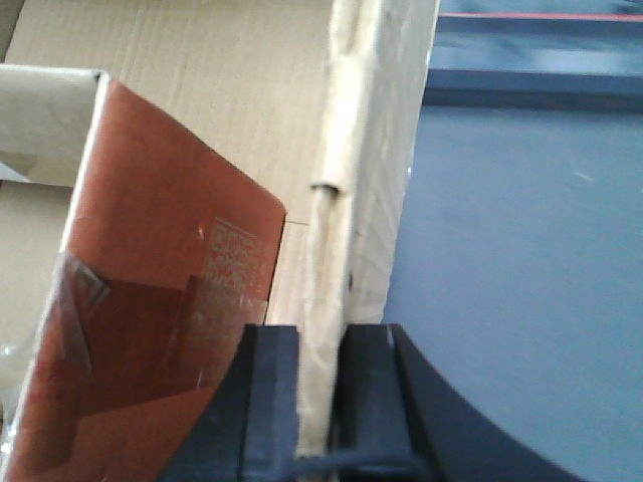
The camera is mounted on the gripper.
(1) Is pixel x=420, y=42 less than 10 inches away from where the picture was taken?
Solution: yes
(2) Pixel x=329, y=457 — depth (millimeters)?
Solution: 72 millimeters
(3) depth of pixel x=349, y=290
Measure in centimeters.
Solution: 10.1 centimeters
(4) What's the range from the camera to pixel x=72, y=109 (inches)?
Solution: 7.1 inches
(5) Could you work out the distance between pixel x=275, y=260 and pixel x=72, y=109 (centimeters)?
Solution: 13.5 centimeters
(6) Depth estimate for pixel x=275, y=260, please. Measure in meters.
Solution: 0.282 meters
